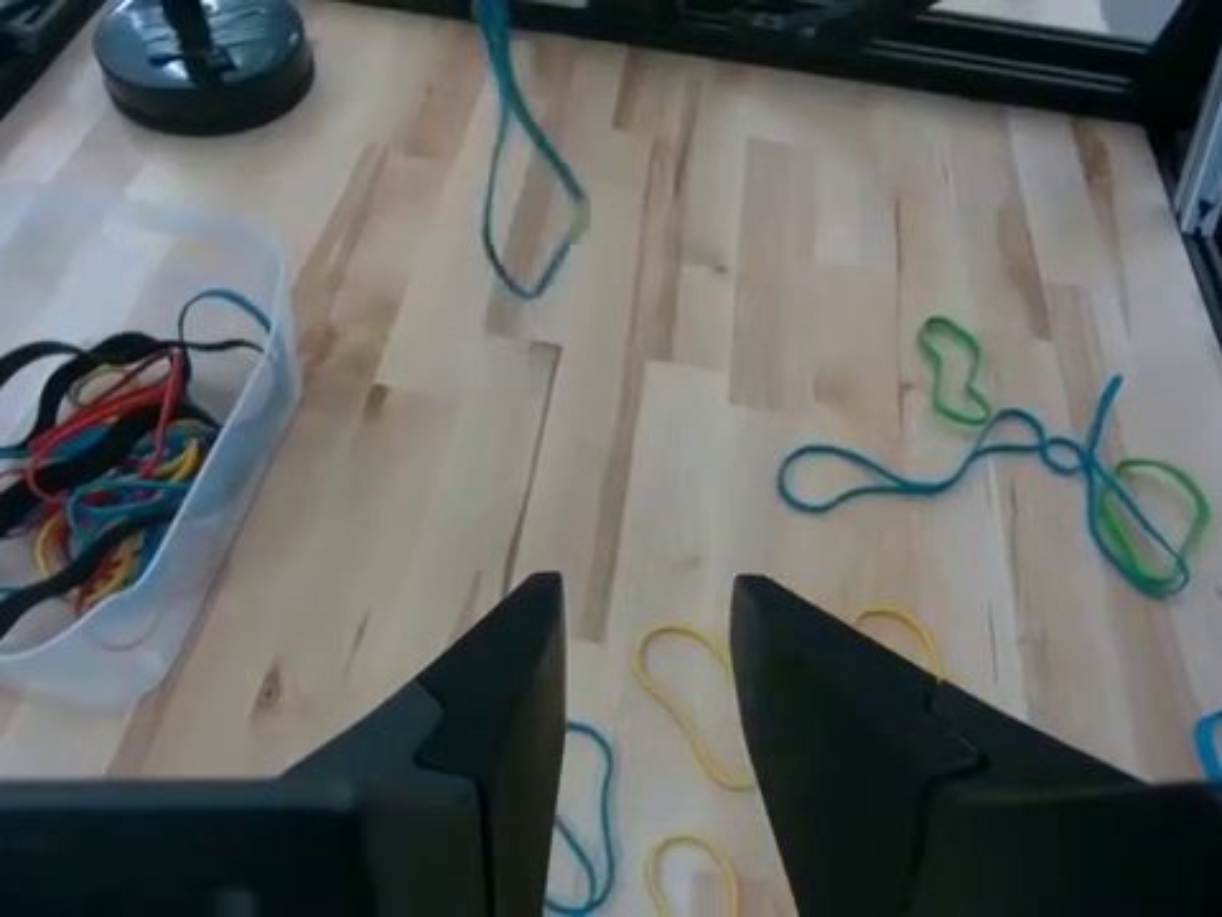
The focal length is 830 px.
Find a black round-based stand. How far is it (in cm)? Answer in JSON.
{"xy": [204, 59], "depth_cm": 49.1}
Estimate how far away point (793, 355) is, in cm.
43.1
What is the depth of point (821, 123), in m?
0.537
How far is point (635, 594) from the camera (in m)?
0.354
